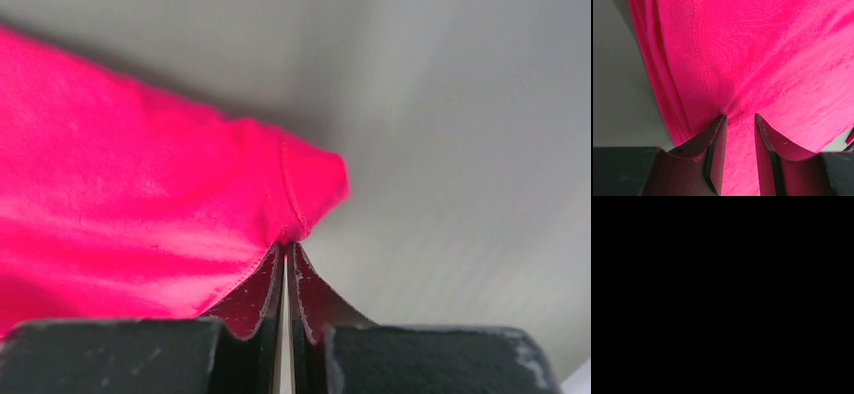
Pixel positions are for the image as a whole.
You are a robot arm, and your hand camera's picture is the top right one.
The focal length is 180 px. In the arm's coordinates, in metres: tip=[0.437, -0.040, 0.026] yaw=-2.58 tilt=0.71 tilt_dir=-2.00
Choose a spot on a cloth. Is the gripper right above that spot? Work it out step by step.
Cloth: pixel (772, 55)
Going straight down, the gripper lands at: (735, 114)
Offset right in the image ~ 0.037 m
Offset up in the image ~ 0.046 m
Image right, in the arm's axes = (cos(yaw), sin(yaw)) = (cos(-2.58), sin(-2.58)) = (-0.846, -0.533)
Image up, in the arm's axes = (-sin(yaw), cos(yaw)) = (0.533, -0.846)
Move = offset right * image right + offset up * image up = 0.037 * (-0.846, -0.533) + 0.046 * (0.533, -0.846) = (-0.007, -0.059) m
Goal = tip + move = (0.437, -0.040) + (-0.007, -0.059) = (0.430, -0.099) m
Length of the move = sqrt((-0.007)**2 + (-0.059)**2) = 0.059 m
Lined up (within 0.02 m)? 0.059 >= 0.02, so no
